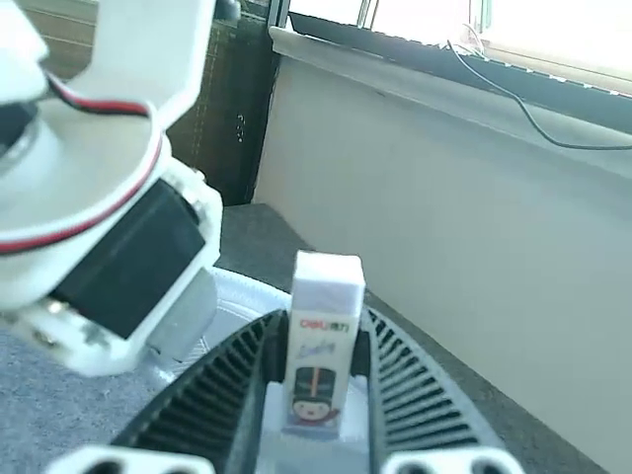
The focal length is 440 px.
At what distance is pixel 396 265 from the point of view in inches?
20.99

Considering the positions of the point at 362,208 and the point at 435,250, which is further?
the point at 362,208

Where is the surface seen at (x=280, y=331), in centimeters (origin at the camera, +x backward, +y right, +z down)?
(-11.4, -1.2, 2.4)

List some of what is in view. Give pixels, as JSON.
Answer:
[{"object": "eraser", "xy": [322, 282]}]

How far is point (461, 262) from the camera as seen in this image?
470 mm

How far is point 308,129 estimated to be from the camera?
62.1 centimetres

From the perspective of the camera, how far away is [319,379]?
11.4cm

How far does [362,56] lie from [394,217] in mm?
186

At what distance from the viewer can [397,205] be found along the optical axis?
1.712 ft

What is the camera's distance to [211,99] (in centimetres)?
64.7

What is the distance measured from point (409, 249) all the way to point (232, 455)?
453mm

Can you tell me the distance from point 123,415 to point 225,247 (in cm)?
27.0

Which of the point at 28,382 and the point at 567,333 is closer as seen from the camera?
the point at 28,382

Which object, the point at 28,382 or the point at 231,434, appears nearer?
the point at 231,434

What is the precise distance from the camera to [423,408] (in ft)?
0.288

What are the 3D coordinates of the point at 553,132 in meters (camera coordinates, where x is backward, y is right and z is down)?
(-0.360, 0.182, -0.084)

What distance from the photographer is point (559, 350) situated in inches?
16.10

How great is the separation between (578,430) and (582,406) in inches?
0.93
